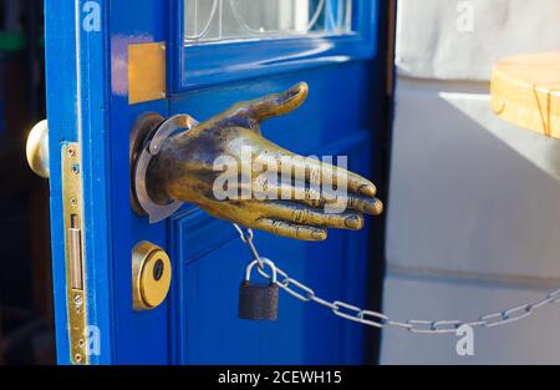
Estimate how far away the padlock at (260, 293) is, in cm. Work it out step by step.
Edge pixels: (261, 257), (260, 320)
True size ≈ 8.5 cm
Size in the image = √((261 − 260)² + (320 − 257)²) = 63 px
Focal length ≈ 850 px
Distance from the camera = focal length × true size ÷ size in the image = 850 × 8.5 ÷ 63 = 114.7 cm
